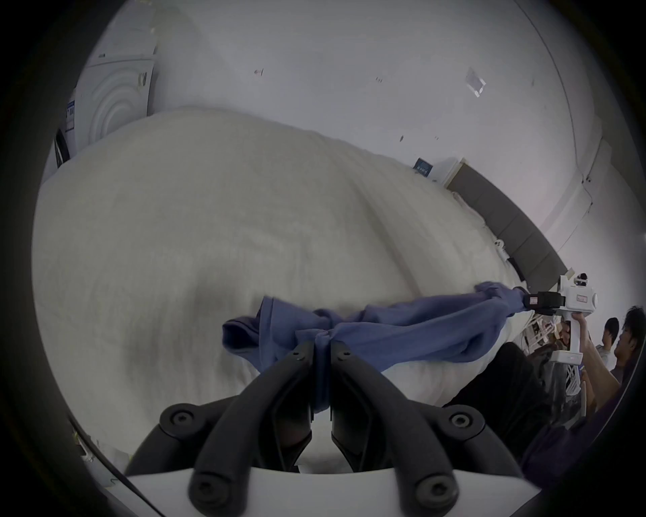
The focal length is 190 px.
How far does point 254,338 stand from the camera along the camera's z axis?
0.457 feet

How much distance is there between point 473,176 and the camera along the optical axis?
107.4 centimetres

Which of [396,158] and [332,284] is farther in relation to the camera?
[396,158]

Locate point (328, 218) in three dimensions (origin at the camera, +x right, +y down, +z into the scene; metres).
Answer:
(0.009, -0.068, 0.319)

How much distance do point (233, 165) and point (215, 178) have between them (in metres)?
0.069

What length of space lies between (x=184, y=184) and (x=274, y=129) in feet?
1.891

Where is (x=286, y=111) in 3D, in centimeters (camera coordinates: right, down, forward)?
(-20.8, -83.2, 85.6)

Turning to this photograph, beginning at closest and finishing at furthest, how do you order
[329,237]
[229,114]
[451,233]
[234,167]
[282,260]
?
[282,260], [329,237], [234,167], [451,233], [229,114]

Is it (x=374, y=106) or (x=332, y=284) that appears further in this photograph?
(x=374, y=106)

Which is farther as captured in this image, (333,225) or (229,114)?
(229,114)

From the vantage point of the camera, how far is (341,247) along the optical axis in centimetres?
28.0

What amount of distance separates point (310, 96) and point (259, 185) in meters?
0.928

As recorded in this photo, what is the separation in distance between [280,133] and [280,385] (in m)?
0.775

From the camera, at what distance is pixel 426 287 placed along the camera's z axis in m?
0.305

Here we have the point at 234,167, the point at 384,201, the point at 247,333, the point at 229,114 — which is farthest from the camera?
the point at 229,114

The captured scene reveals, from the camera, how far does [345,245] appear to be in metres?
0.288

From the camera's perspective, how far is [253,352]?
0.134m

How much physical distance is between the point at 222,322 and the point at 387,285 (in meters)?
0.219

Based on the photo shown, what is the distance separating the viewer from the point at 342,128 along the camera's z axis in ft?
3.237

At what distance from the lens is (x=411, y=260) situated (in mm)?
339

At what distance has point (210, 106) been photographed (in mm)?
712

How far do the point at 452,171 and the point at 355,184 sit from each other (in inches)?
54.38

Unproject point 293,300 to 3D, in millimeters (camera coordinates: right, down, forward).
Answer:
(-32, 44, 195)
